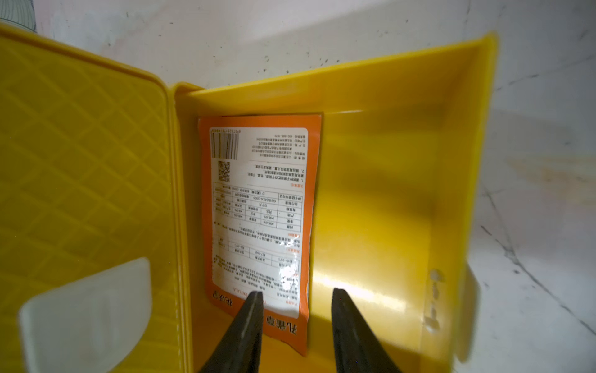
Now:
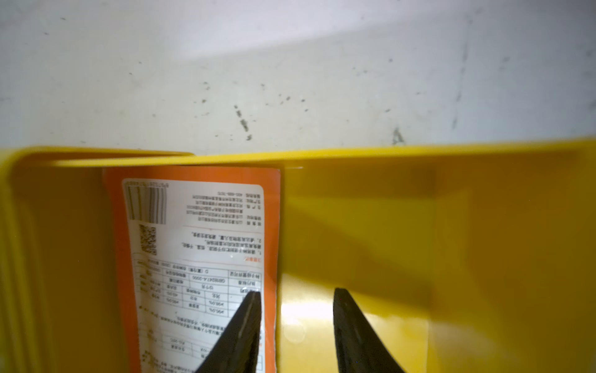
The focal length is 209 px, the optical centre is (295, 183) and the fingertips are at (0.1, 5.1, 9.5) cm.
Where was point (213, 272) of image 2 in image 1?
[268, 194]
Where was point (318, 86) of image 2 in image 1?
[350, 48]
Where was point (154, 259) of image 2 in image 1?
[227, 185]
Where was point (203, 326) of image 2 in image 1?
[258, 234]
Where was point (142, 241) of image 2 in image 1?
[219, 173]
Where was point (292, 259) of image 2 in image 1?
[327, 183]
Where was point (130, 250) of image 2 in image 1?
[211, 180]
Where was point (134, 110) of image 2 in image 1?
[215, 82]
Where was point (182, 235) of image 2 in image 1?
[248, 167]
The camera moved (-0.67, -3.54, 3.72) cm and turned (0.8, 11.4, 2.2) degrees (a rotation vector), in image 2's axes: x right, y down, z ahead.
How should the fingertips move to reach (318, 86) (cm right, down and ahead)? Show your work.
Match in image 1: (350, 48)
Lens distortion: small, but non-square pixels can throw off triangulation
Depth ≈ 10.2 cm
Right of the camera ≈ 1.1 cm
Down from the camera ≈ -4.4 cm
Offset = (right, down, depth) − fingertips = (1.1, -4.4, 10.2) − (0.1, 5.1, 9.5) = (1.0, -9.5, 0.7) cm
Between the fingers? no
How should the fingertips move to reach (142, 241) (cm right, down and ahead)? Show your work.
Match in image 1: (219, 173)
Lens distortion: small, but non-square pixels can throw off triangulation
Depth ≈ 13.1 cm
Right of the camera = (x − centre x) × depth ÷ focal length = (142 − 295) × 13.1 ÷ 209 = -9.6 cm
Down from the camera = (y − centre y) × depth ÷ focal length = (241 − 183) × 13.1 ÷ 209 = 3.6 cm
Offset = (right, down, depth) − fingertips = (-9.6, 3.6, 13.1) − (0.1, 5.1, 9.5) = (-9.7, -1.5, 3.6) cm
Between the fingers? no
